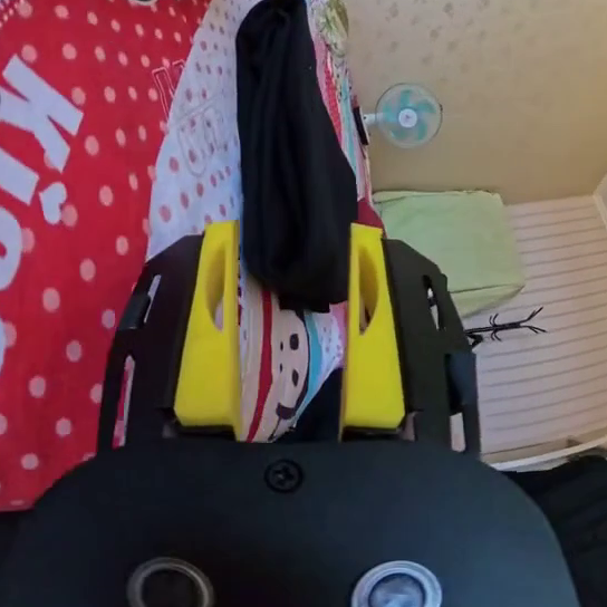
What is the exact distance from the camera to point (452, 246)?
2492mm

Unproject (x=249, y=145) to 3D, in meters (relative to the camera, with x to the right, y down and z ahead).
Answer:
(-0.060, -0.170, 0.312)

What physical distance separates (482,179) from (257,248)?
9.114ft

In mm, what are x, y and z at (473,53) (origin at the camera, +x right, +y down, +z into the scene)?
(1035, -1405, 1291)

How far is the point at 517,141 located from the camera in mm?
1883

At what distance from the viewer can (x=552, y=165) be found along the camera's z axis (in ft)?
6.748

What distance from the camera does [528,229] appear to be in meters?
2.506

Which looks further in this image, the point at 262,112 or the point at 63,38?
the point at 262,112

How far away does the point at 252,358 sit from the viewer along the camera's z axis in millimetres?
365

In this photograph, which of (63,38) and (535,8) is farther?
(535,8)

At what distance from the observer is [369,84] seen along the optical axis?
1.617 m

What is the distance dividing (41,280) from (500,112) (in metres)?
2.502

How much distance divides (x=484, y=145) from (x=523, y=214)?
0.996 m

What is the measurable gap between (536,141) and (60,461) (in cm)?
289.5

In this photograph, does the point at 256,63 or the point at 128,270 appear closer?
the point at 128,270

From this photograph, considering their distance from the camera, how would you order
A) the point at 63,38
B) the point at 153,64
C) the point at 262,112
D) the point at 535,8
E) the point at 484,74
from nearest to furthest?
the point at 63,38, the point at 153,64, the point at 262,112, the point at 535,8, the point at 484,74

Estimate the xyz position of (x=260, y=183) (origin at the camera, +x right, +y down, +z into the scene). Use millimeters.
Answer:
(-46, -125, 314)

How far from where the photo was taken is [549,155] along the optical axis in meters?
1.950

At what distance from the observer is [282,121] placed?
0.998ft

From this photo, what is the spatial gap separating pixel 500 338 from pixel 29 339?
2997 mm

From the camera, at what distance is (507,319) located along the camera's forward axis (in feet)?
8.103

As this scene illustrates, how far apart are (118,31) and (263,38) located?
0.751ft

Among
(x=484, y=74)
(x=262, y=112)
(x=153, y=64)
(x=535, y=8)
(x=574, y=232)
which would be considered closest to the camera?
(x=153, y=64)
